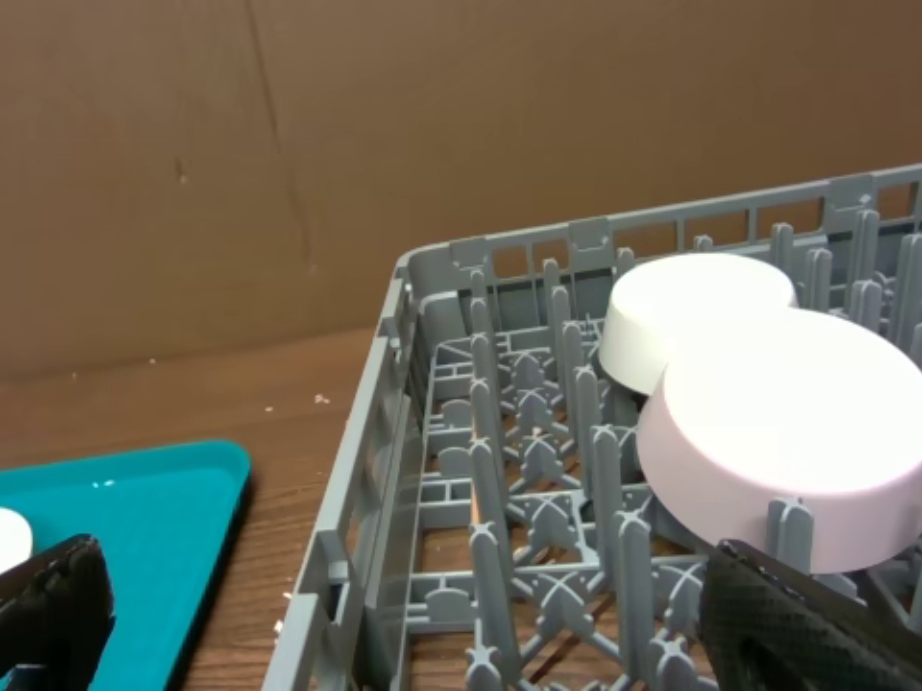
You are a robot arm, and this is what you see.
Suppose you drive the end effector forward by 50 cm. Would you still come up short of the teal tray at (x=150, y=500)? no
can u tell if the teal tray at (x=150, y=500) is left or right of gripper left
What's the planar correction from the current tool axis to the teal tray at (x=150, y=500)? left 18.2 cm, down 21.5 cm
